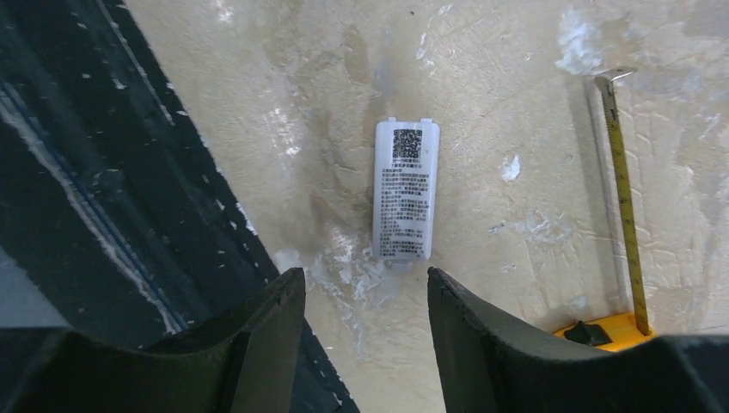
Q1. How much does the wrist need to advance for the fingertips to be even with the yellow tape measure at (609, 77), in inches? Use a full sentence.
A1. Projected onto the approach axis, the distance from the fingertips to the yellow tape measure at (609, 77) comes to 1.4 in.

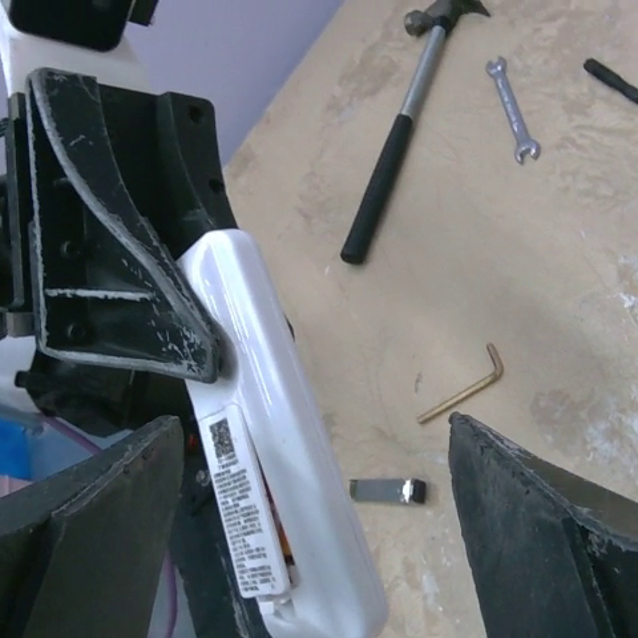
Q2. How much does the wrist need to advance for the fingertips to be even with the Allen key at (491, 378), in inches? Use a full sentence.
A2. Projected onto the approach axis, the distance from the fingertips to the Allen key at (491, 378) comes to 4.7 in.

